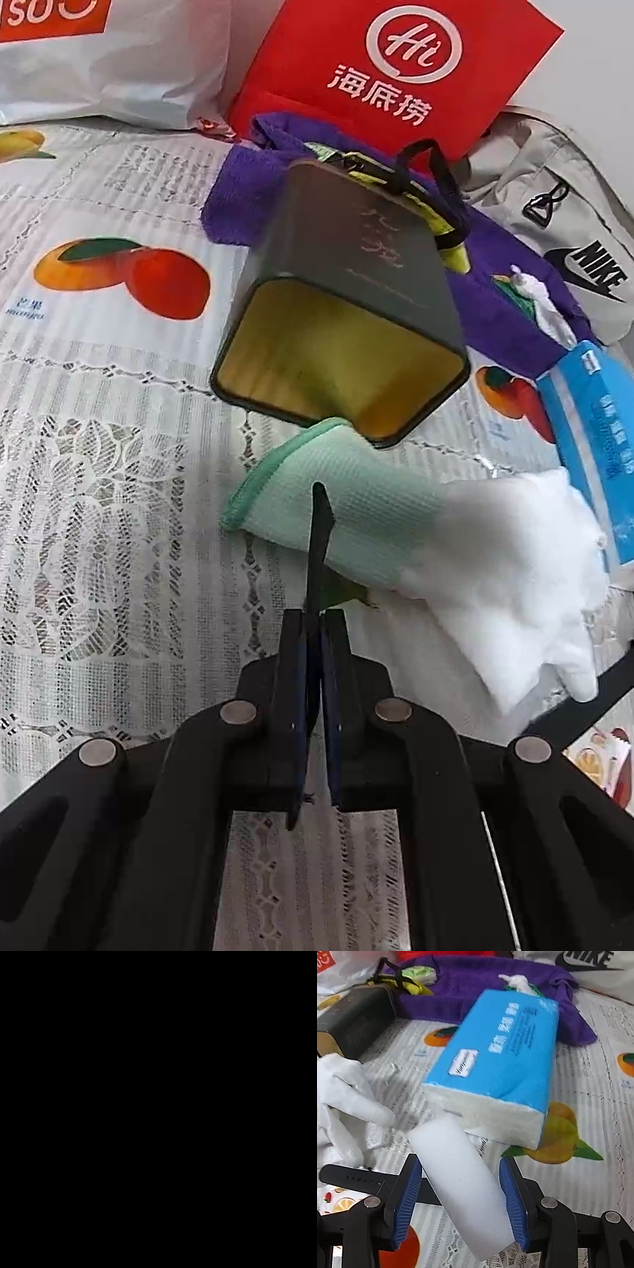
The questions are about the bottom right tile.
The width of the blue tissue pack seen at x=499, y=1054 is 8.5 cm.
Comparing the black strap seen at x=356, y=1177 and the white sponge block seen at x=460, y=1183, the smaller distance from the camera belongs to the white sponge block.
For the purple towel seen at x=474, y=982 versus the glove seen at x=342, y=1090, the deeper object is the purple towel.
